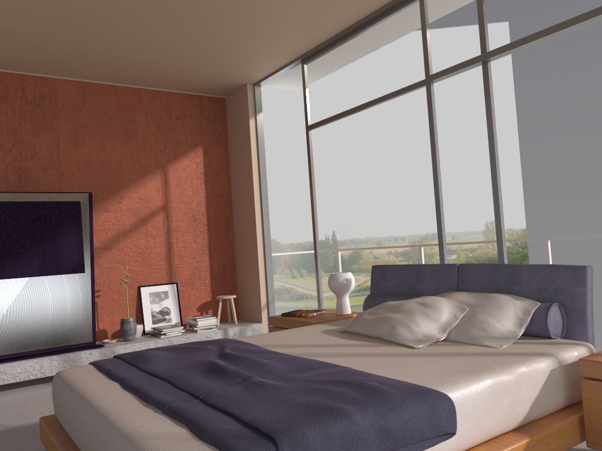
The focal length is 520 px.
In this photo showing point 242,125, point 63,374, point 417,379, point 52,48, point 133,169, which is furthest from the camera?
point 242,125

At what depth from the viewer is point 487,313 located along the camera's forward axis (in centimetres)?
284

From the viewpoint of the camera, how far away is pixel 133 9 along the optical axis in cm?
423

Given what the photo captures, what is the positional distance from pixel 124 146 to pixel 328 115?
18029 millimetres

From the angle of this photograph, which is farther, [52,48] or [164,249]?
[164,249]

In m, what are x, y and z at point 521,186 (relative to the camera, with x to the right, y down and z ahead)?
(9.48, -1.68, 22.44)

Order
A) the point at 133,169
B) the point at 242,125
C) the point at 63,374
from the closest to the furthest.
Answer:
1. the point at 63,374
2. the point at 133,169
3. the point at 242,125

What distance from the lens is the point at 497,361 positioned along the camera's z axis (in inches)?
91.5

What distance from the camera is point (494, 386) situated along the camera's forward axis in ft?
6.88

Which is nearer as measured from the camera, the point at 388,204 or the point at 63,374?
the point at 63,374

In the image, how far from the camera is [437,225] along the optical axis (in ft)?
13.4

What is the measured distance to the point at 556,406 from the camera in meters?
2.34

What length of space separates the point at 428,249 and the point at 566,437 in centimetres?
2090

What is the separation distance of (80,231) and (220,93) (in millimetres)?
2512

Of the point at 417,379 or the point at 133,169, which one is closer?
the point at 417,379

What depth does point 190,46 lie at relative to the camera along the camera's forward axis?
199 inches

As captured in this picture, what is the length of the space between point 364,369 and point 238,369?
0.57 m

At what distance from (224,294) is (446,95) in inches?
750

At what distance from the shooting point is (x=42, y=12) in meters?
4.18

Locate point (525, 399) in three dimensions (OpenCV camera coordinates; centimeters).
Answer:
(95, 74, 221)

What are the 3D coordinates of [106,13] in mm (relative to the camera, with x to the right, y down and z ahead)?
(-1595, -1740, 4279)

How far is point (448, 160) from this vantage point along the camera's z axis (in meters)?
22.7

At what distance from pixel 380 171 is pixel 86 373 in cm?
2106
